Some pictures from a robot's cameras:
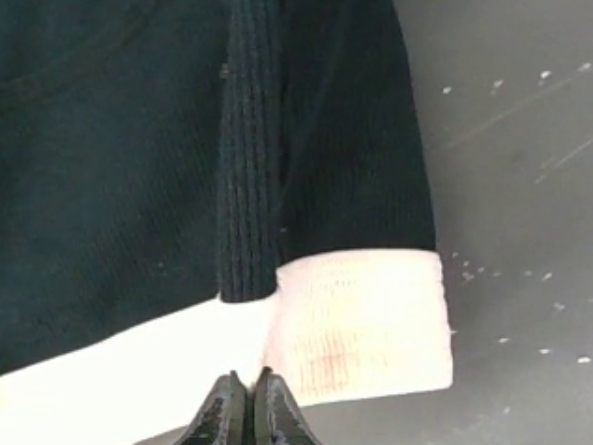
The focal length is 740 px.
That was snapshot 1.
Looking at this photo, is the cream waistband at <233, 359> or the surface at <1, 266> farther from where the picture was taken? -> the surface at <1, 266>
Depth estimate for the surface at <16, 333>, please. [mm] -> 233 millimeters
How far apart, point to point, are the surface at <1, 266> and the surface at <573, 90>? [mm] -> 183 millimeters
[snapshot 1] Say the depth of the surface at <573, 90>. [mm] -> 219 millimeters
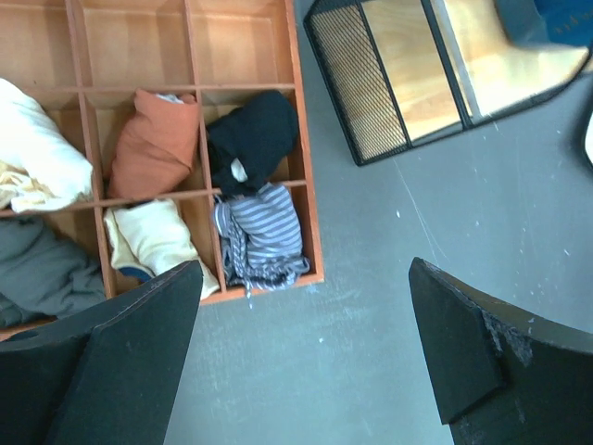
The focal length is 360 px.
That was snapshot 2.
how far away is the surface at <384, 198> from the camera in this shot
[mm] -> 398 millimeters
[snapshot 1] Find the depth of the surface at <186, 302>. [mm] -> 232 millimeters
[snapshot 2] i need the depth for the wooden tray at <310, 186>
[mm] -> 320 millimeters
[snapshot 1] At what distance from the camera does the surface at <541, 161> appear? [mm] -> 221 millimeters
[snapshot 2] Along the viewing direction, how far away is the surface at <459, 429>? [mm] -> 102 millimeters
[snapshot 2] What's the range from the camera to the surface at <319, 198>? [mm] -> 374 millimeters
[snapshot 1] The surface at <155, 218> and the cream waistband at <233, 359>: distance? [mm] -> 98 millimeters
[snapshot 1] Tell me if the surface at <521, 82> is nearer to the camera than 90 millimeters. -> nope
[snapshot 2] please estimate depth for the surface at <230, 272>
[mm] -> 312 millimeters
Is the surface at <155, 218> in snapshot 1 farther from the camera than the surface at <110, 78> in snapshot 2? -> nope
